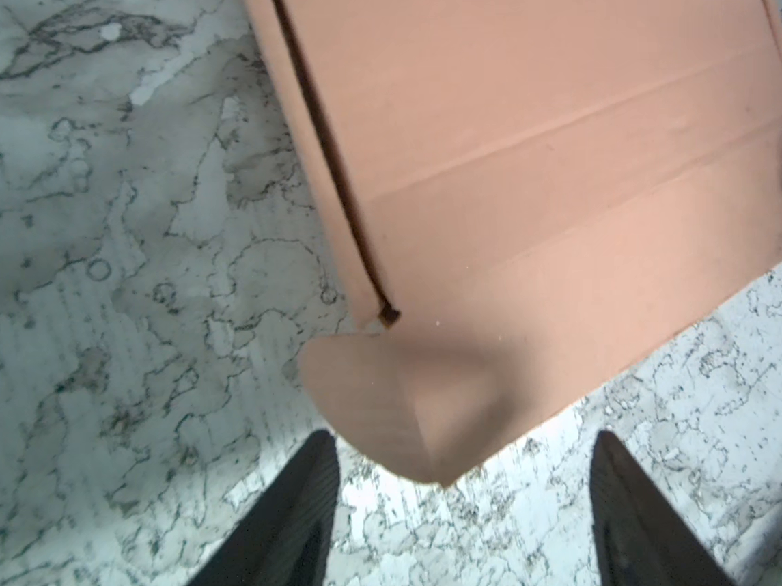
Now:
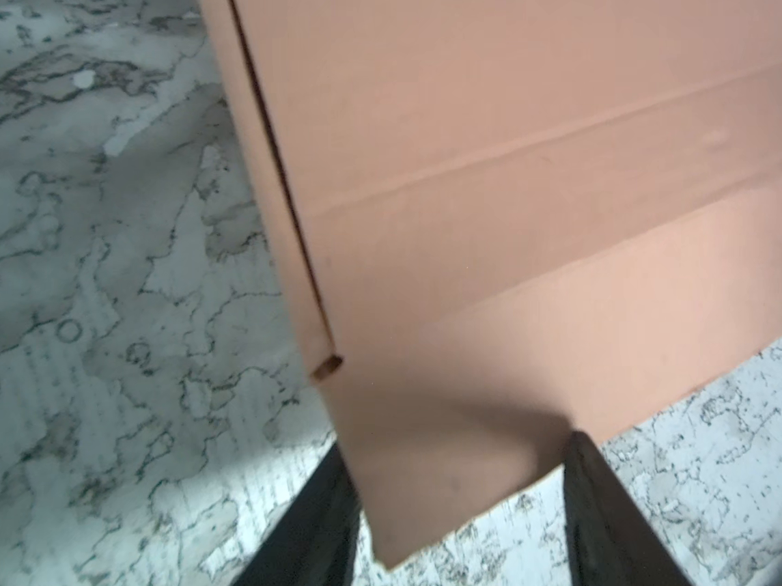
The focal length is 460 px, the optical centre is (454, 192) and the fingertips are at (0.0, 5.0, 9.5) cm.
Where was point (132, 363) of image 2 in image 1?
[159, 302]
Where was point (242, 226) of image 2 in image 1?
[261, 175]
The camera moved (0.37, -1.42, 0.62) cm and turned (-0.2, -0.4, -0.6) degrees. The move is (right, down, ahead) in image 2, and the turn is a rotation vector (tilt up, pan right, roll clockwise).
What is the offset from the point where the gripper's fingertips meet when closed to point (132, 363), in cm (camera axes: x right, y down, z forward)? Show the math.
Match in image 1: (159, 302)
Lens distortion: small
Without the rotation = (159, 302) rotated by (0.2, 0.4, 0.6) degrees = (163, 297)
Parallax in y = 297 − 363 = -66 px
Pixels from centre = 297 − 192 = 105 px
Depth = (focal length × move down − pixels from centre × move ahead) ÷ parallax = (460 × (-1.42) − 105 × 0.62) ÷ (-66) = (-653.2 − 65.1) ÷ (-66) = -718.3 ÷ (-66) = 10.9 cm
Right of the camera ≈ -7.7 cm
Down from the camera ≈ 3.8 cm
From the fingertips = (right, down, depth) − fingertips = (-7.7, 3.8, 10.9) − (0.0, 5.0, 9.5) = (-7.7, -1.2, 1.4) cm
Between the fingers? no
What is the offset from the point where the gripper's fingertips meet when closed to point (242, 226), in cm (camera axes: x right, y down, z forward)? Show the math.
Match in image 1: (261, 175)
Lens distortion: small
Without the rotation = (261, 175) rotated by (0.2, 0.4, 0.6) degrees = (265, 171)
Parallax in y = 171 − 226 = -55 px
Pixels from centre = 171 − 192 = -21 px
Depth = (focal length × move down − pixels from centre × move ahead) ÷ parallax = (460 × (-1.42) − (-21) × 0.62) ÷ (-55) = (-653.2 − (-13.02)) ÷ (-55) = -640.18 ÷ (-55) = 11.6 cm
Right of the camera = (x − centre x) × depth ÷ focal length = (242 − 454) × 11.6 ÷ 460 = -5.3 cm
Down from the camera = (y − centre y) × depth ÷ focal length = (226 − 192) × 11.6 ÷ 460 = 0.9 cm
From the fingertips = (right, down, depth) − fingertips = (-5.3, 0.9, 11.6) − (0.0, 5.0, 9.5) = (-5.3, -4.1, 2.1) cm
Between the fingers? no
